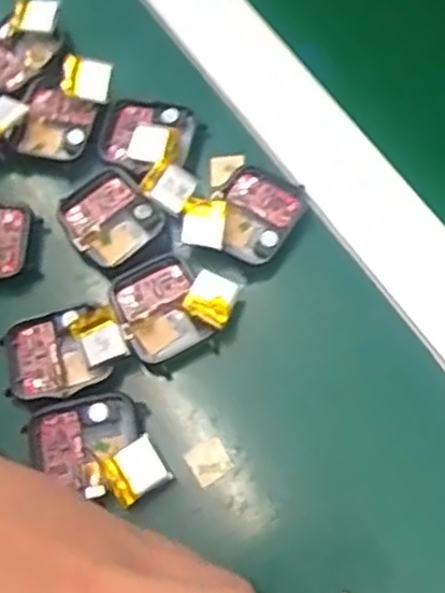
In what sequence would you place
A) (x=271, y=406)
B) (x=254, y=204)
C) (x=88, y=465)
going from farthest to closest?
(x=271, y=406) → (x=254, y=204) → (x=88, y=465)

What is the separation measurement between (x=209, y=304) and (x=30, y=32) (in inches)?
6.75

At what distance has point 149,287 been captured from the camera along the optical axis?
32.2 centimetres

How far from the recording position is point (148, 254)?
32.7 centimetres

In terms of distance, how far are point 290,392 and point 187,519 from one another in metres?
0.320

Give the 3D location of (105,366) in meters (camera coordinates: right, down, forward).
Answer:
(-0.047, 0.028, 0.309)

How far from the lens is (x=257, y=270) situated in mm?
326

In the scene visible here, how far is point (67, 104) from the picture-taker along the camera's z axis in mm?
353

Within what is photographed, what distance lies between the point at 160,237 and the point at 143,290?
0.98 inches

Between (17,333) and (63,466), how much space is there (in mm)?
60

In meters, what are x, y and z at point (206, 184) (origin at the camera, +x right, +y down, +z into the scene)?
(-0.007, -0.052, 0.342)

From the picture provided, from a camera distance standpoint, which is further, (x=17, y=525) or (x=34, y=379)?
(x=34, y=379)

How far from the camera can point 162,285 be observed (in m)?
0.322

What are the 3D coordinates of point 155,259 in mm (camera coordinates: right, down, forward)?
(-29, -16, 325)

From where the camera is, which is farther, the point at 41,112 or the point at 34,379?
the point at 41,112

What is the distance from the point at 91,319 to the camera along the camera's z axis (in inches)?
12.18

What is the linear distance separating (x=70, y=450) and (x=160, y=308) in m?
0.067

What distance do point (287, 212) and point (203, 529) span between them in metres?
0.136

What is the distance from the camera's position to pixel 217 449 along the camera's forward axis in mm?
306

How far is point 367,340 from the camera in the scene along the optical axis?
0.593 metres

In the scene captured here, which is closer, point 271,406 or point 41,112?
point 41,112

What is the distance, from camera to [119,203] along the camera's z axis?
33.8 centimetres

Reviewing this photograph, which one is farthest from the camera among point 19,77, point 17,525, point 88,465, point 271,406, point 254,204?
point 271,406
